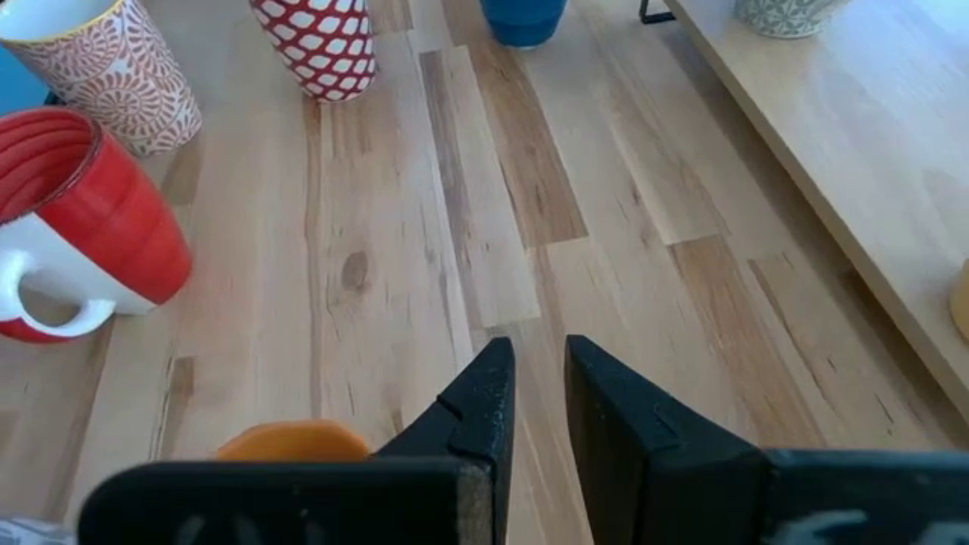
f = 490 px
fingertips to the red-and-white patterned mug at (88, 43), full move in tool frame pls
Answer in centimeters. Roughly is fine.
left by 27 cm, up by 8 cm, forward by 24 cm
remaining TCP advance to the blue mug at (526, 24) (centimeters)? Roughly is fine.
36 cm
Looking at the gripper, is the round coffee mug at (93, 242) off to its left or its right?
left
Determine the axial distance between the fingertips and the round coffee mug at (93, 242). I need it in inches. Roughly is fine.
6 in
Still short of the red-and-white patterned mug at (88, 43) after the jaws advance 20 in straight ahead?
no
